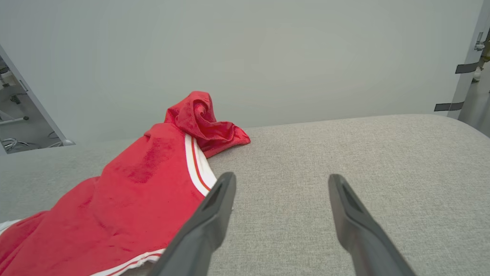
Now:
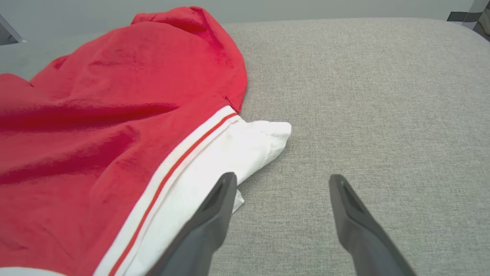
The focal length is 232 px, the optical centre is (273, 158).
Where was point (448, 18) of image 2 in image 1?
[434, 109]
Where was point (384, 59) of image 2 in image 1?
[385, 153]
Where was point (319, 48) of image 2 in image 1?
[328, 147]
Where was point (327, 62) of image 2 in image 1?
[336, 158]
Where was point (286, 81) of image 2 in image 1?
[304, 177]
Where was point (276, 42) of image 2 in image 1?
[291, 144]
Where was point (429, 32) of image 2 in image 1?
[420, 126]
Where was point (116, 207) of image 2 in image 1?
out of view
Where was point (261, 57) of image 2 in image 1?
[280, 156]
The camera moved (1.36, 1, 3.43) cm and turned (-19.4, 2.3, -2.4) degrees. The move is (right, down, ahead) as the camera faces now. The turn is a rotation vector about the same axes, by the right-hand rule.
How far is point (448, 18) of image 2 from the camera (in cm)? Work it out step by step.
In image 1: (434, 109)
Lens distortion: too large to triangulate
Depth ~ 48.9 cm
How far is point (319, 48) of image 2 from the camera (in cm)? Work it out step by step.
In image 1: (328, 147)
Lens distortion: small
With the camera's turn undone = (328, 147) rotated by (19.4, -2.3, 2.4) degrees = (324, 67)
Parallax in y = 67 - 48 = 19 px
Pixels from centre = 67 - 158 = -91 px
Depth = (focal length * move down - pixels from centre * move ahead) / parallax = (232 * 1 - (-91) * 3.43) / 19 = (232 - (-312.13)) / 19 = 544.13 / 19 = 28.6 cm
